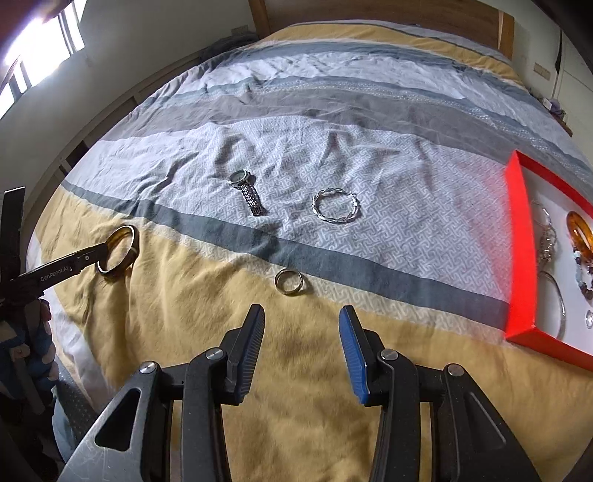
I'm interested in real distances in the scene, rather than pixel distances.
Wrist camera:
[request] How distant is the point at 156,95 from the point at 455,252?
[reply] My estimate is 102.6 cm.
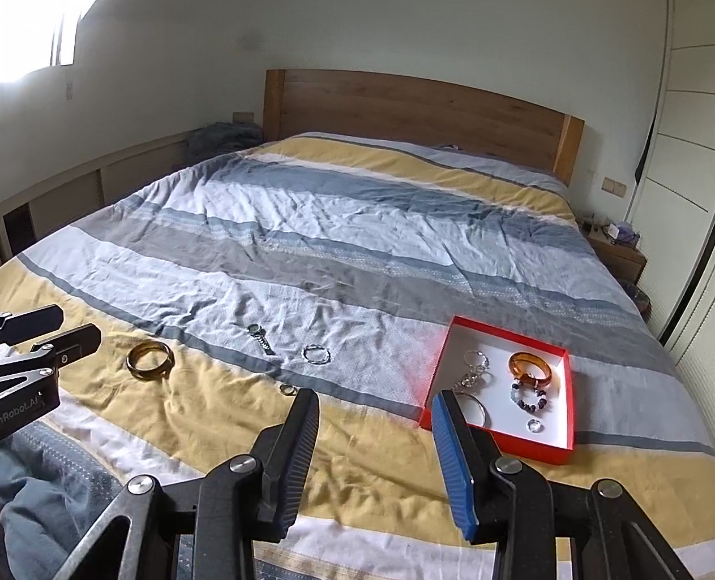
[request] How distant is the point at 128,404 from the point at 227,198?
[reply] My estimate is 82.5 cm.
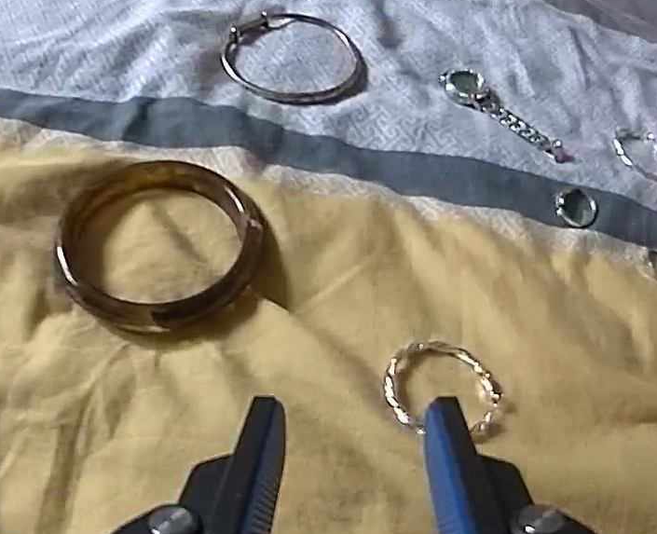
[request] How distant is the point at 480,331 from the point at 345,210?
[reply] My estimate is 7.0 cm.
